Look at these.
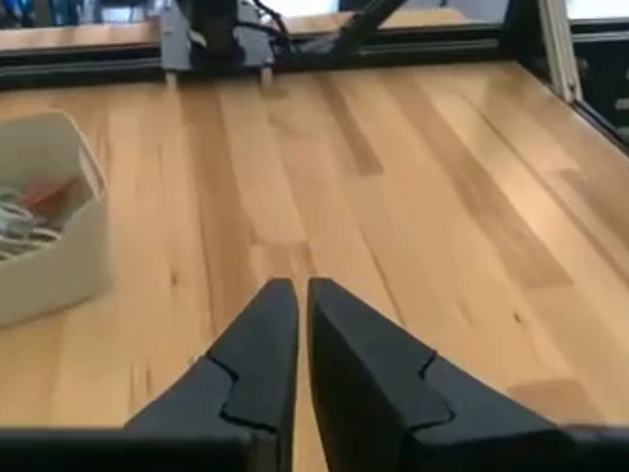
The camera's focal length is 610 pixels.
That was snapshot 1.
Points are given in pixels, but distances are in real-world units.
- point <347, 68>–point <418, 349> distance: 66.5 cm
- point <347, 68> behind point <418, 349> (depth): 63.0 cm
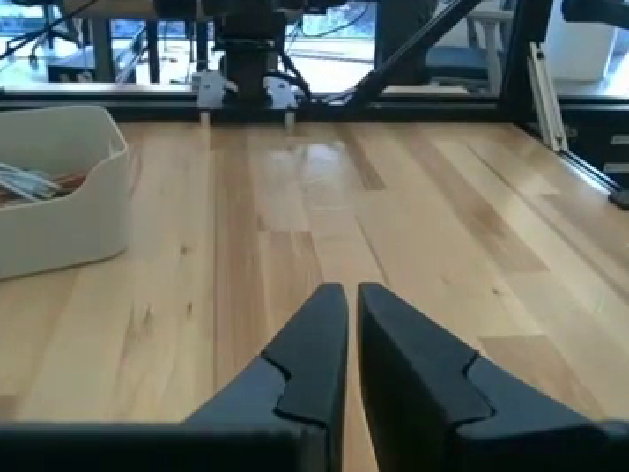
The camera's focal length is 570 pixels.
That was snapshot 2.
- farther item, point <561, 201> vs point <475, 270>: point <561, 201>
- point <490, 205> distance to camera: 54.3 cm
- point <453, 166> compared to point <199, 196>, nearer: point <199, 196>
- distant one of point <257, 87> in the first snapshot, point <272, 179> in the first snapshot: point <257, 87> in the first snapshot
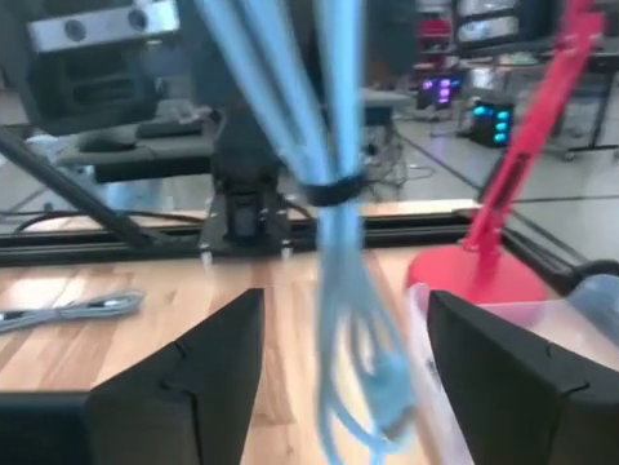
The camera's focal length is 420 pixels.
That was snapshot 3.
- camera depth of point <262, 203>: 57.4 cm
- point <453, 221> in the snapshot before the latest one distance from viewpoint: 51.3 cm
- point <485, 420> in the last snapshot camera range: 7.8 cm
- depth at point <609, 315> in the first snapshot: 43.0 cm
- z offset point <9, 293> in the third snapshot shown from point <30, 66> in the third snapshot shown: 34.5 cm
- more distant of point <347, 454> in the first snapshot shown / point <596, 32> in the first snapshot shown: point <596, 32> in the first snapshot shown
